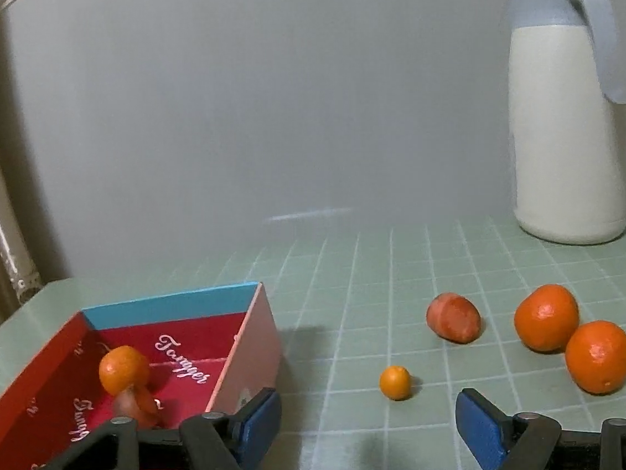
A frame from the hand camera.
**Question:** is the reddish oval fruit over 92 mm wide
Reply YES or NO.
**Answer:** NO.

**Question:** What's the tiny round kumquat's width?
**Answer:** 20 mm.

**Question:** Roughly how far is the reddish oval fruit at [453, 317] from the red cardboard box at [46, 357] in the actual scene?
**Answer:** 288 mm.

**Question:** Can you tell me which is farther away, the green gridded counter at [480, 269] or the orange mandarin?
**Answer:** The green gridded counter.

